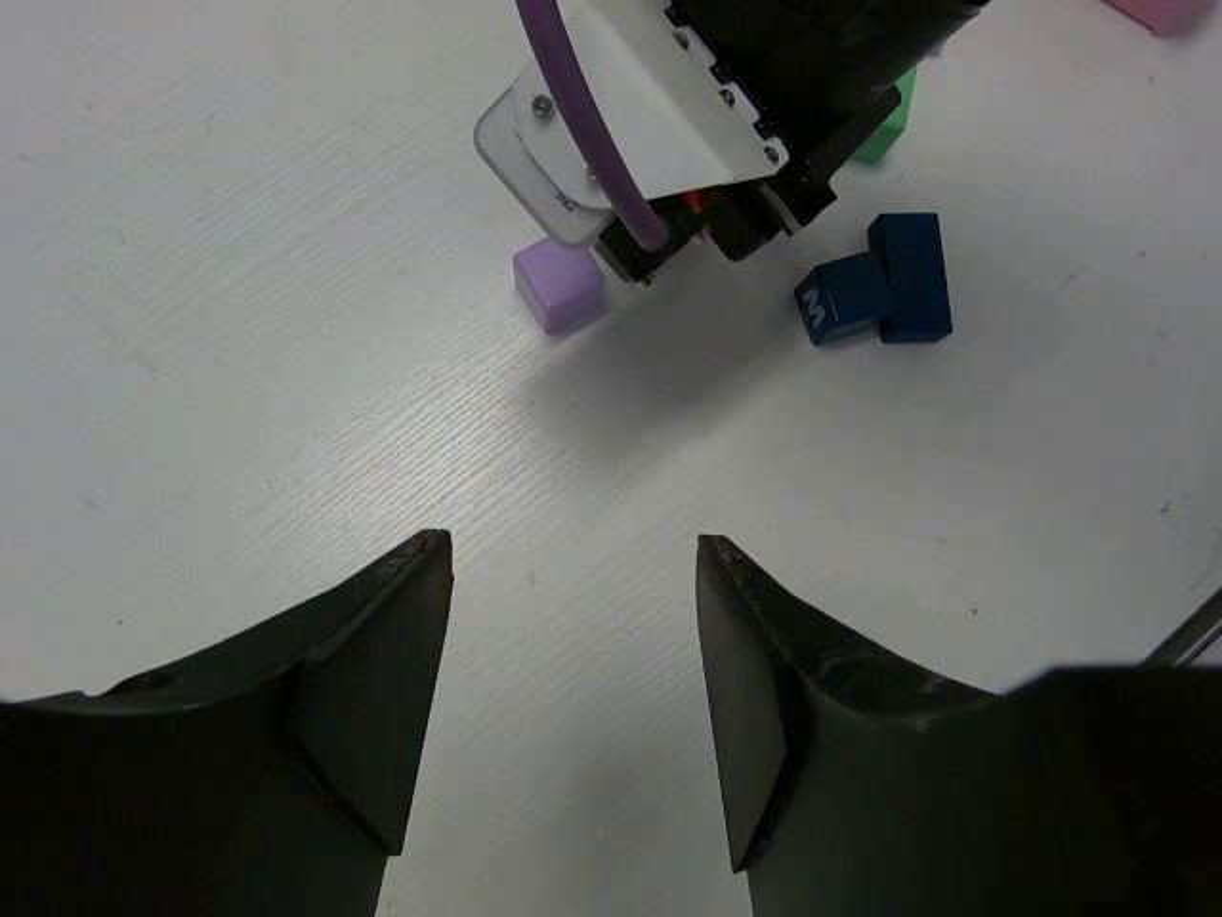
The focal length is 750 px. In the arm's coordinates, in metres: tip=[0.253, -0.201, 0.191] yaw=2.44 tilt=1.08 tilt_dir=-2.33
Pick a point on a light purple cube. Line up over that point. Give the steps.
Light purple cube: at (558, 277)
Spot straight below the gripper: (542, 583)
Offset right in the image ≈ 0.003 m
Offset up in the image ≈ 0.126 m
Image right, in the arm's axes = (cos(yaw), sin(yaw)) = (cos(2.44), sin(2.44)) = (-0.764, 0.645)
Image up, in the arm's axes = (-sin(yaw), cos(yaw)) = (-0.645, -0.764)
Move = offset right * image right + offset up * image up = 0.003 * (-0.764, 0.645) + 0.126 * (-0.645, -0.764) = (-0.084, -0.094) m
New position = tip + move = (0.253, -0.201) + (-0.084, -0.094) = (0.169, -0.295) m
Length of the move = sqrt((-0.084)^2 + (-0.094)^2) = 0.126 m
Lined up before the move (within 0.02 m)? 0.126 >= 0.02, so no
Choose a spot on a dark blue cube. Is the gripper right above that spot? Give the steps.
Dark blue cube: at (846, 297)
Spot straight below the gripper: (542, 583)
Offset right in the image ≈ 0.130 m
Offset up in the image ≈ 0.123 m
Image right, in the arm's axes = (cos(yaw), sin(yaw)) = (cos(2.44), sin(2.44)) = (-0.764, 0.645)
Image up, in the arm's axes = (-sin(yaw), cos(yaw)) = (-0.645, -0.764)
Move = offset right * image right + offset up * image up = 0.130 * (-0.764, 0.645) + 0.123 * (-0.645, -0.764) = (-0.179, -0.010) m
New position = tip + move = (0.253, -0.201) + (-0.179, -0.010) = (0.074, -0.211) m
Length of the move = sqrt((-0.179)^2 + (-0.010)^2) = 0.179 m
Lined up (within 0.02 m)? 0.179 >= 0.02, so no
